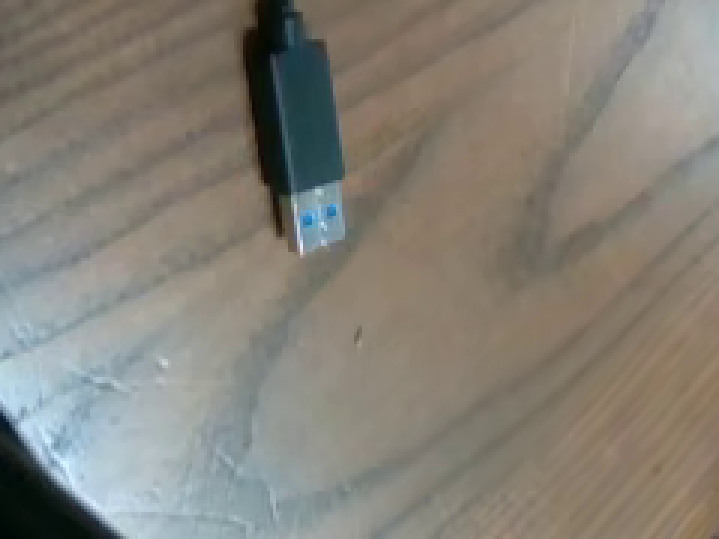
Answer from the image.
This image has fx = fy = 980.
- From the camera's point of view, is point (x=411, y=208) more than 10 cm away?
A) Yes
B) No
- A
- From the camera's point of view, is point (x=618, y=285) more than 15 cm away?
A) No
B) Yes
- B
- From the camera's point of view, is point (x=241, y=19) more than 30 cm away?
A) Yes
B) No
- B
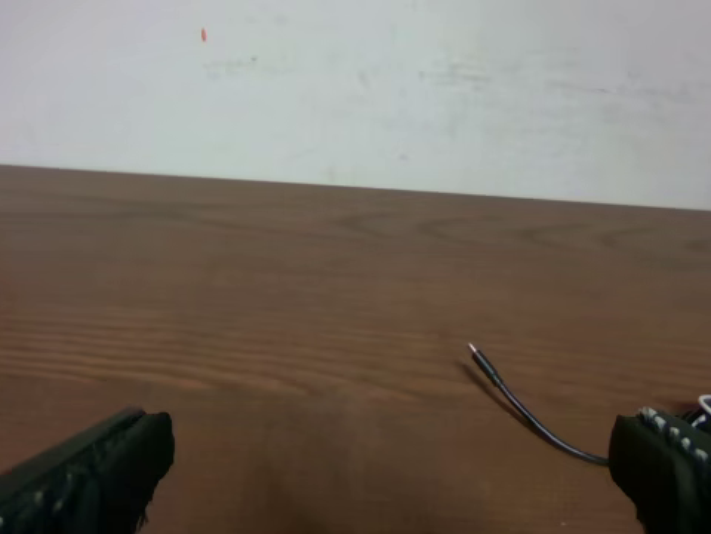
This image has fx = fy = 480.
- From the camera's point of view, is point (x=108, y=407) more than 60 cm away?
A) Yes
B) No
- B
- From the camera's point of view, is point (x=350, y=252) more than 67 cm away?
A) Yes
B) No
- B
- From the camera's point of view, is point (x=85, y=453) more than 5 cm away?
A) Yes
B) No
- A
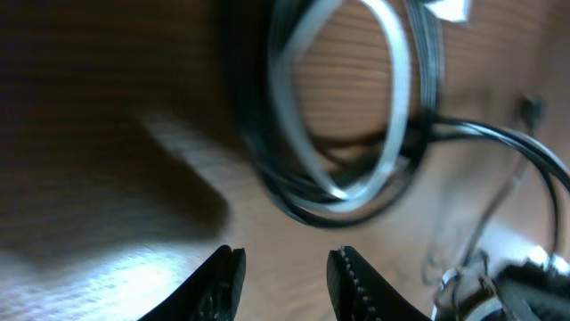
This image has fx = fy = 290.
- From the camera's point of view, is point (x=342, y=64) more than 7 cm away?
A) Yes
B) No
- A
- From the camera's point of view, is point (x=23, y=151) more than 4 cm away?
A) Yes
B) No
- A
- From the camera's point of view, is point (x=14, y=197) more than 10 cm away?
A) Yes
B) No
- B
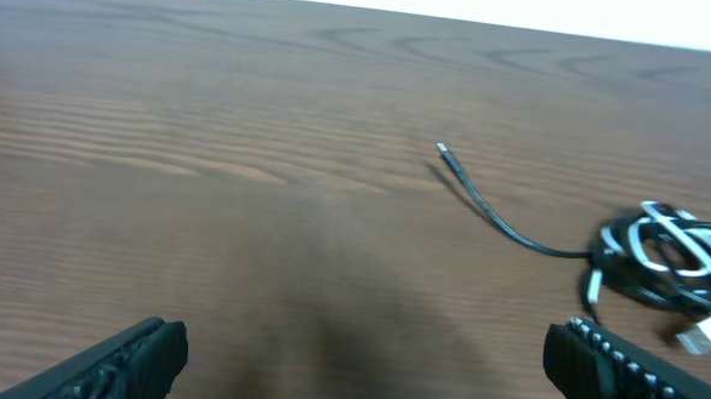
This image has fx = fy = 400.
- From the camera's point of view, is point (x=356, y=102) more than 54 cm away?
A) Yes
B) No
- B
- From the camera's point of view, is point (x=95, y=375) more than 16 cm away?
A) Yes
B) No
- B
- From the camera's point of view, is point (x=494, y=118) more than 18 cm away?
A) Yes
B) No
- A
